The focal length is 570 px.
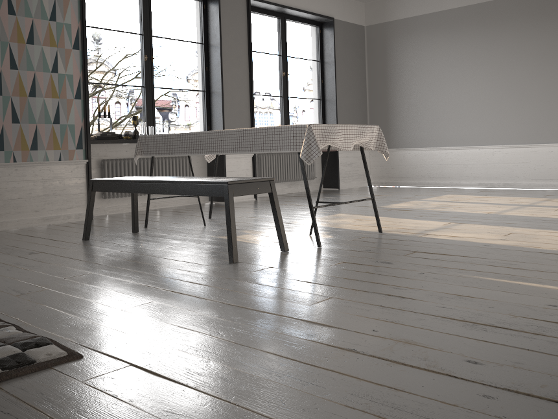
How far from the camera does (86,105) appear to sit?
18.5 feet

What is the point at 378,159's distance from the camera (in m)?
9.25

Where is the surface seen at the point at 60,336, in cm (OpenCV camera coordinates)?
(-76, 44, 207)

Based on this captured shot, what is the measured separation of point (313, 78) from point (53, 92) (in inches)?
176

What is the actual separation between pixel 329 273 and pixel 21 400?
1.64 meters

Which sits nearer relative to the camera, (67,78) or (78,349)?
(78,349)

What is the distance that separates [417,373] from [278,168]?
6.54 m

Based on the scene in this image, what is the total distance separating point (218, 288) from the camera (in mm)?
2669

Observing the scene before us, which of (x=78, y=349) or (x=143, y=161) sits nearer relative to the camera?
(x=78, y=349)

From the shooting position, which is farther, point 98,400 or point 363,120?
point 363,120

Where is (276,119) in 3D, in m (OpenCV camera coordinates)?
(-0.24, -8.36, 52.53)

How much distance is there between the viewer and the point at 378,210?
5.67 m

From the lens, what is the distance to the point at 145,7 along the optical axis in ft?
20.8

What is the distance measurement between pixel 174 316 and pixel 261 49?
50656 mm

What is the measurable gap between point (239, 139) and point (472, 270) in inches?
73.5

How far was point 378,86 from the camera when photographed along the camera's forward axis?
911cm

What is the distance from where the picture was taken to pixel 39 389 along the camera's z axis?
5.29ft

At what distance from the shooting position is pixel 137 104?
137 ft

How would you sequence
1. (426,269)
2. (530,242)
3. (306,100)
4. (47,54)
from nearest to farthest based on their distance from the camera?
(426,269), (530,242), (47,54), (306,100)

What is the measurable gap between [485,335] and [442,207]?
13.2 feet

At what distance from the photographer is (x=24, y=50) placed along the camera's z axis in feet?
17.1

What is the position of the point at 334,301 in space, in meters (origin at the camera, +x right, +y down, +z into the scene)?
(0.23, 0.37, 2.37)

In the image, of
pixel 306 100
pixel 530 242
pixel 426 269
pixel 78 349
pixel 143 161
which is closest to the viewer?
pixel 78 349
